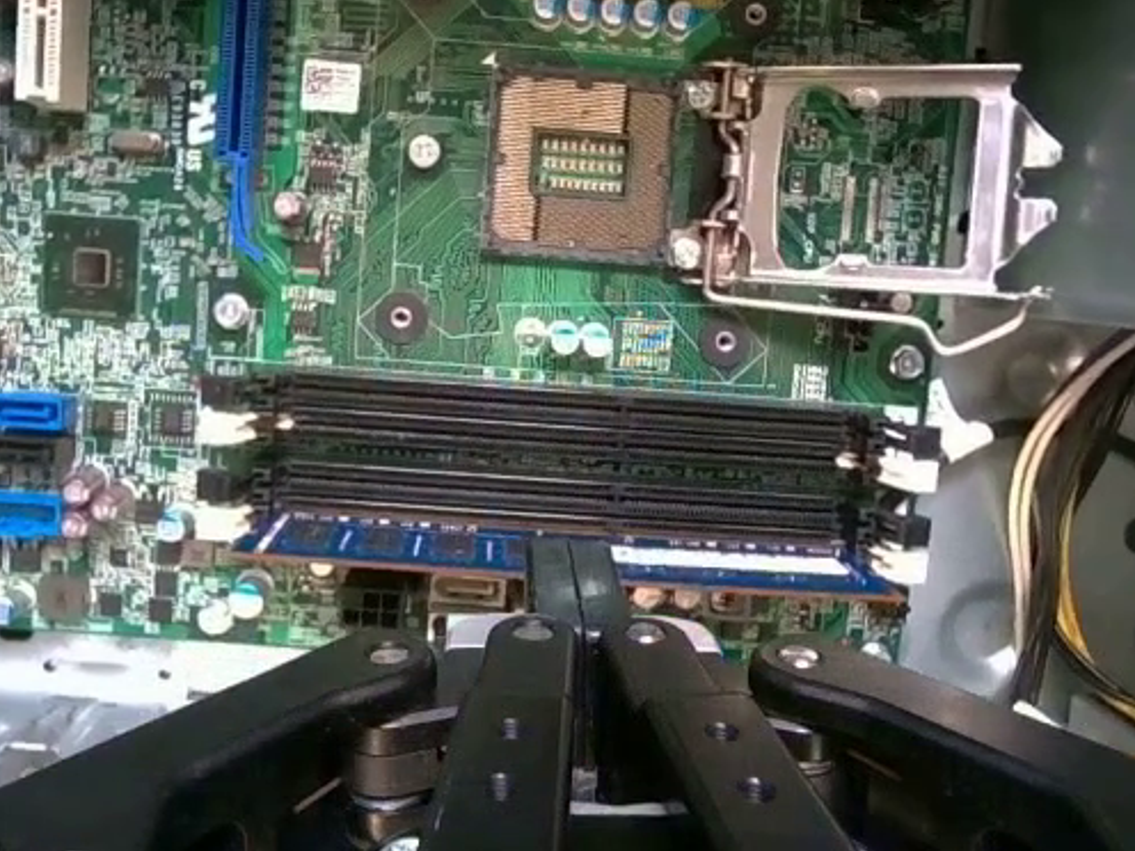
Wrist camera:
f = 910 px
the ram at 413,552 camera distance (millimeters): 189
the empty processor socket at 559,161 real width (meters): 0.04
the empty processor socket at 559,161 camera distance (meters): 0.20
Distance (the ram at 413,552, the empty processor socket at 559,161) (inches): 4
